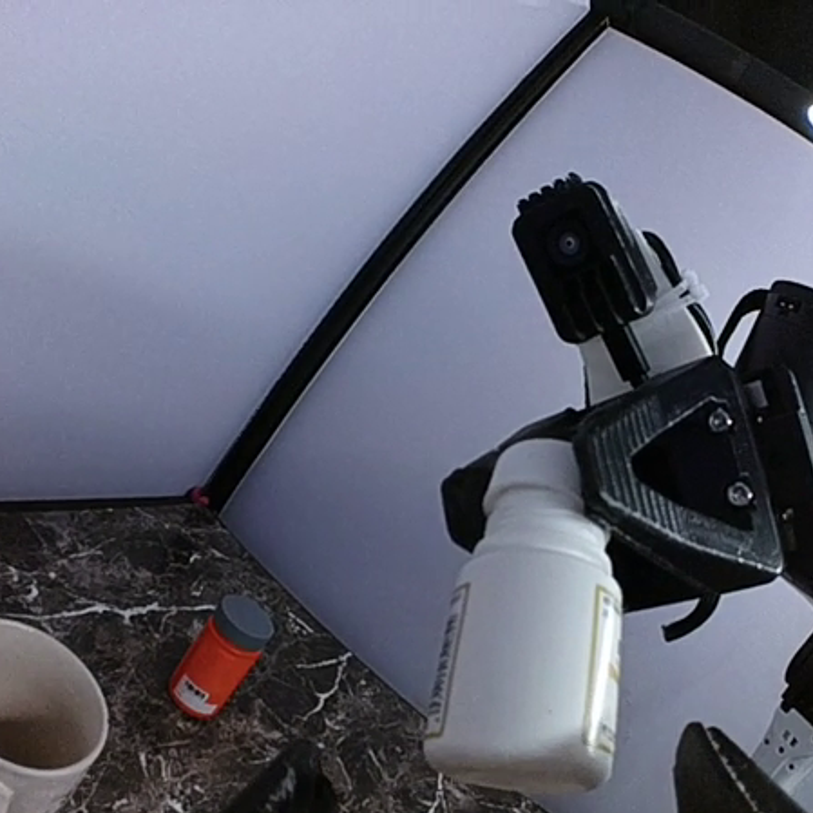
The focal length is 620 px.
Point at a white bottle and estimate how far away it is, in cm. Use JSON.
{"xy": [522, 707], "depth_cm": 9.4}
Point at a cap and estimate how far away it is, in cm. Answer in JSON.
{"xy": [241, 620], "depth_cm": 45.7}
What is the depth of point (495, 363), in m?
0.816
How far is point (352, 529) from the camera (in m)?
0.840
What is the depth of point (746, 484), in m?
0.158
